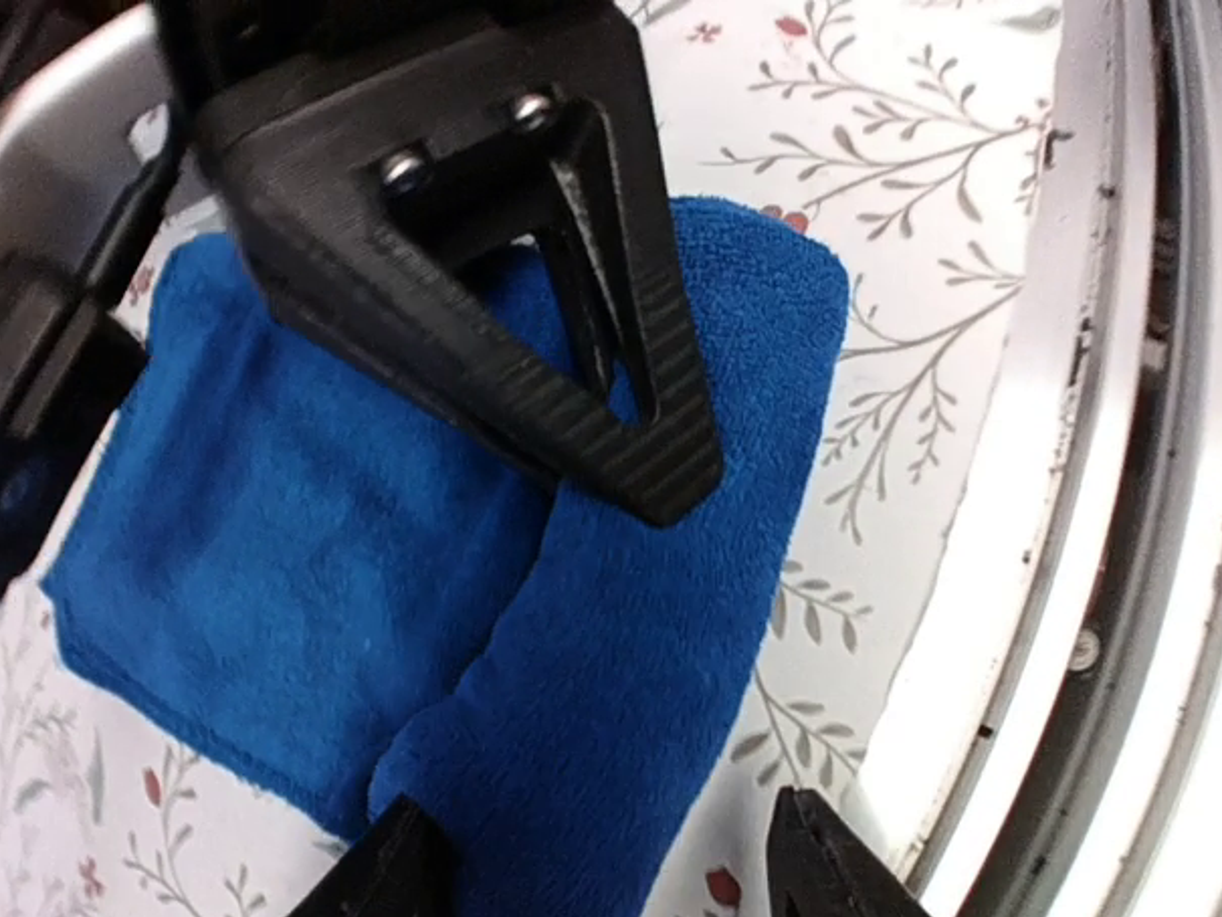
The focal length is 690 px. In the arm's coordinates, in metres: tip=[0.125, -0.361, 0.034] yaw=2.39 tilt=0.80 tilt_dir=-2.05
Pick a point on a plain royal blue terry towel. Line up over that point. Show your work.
Plain royal blue terry towel: pixel (301, 574)
Going straight down, the gripper lands at: (610, 823)
Offset right in the image: about -0.081 m
Offset up in the image: about 0.044 m
Image right, in the arm's axes = (cos(yaw), sin(yaw)) = (cos(2.39), sin(2.39)) = (-0.731, 0.683)
Image up, in the arm's axes = (-sin(yaw), cos(yaw)) = (-0.683, -0.731)
Move = offset right * image right + offset up * image up = -0.081 * (-0.731, 0.683) + 0.044 * (-0.683, -0.731) = (0.029, -0.087) m
Goal = tip + move = (0.125, -0.361) + (0.029, -0.087) = (0.154, -0.448) m
Distance to move = sqrt(0.029^2 + (-0.087)^2) = 0.092 m
Lined up before the move (within 0.02 m)? 0.092 >= 0.02, so no
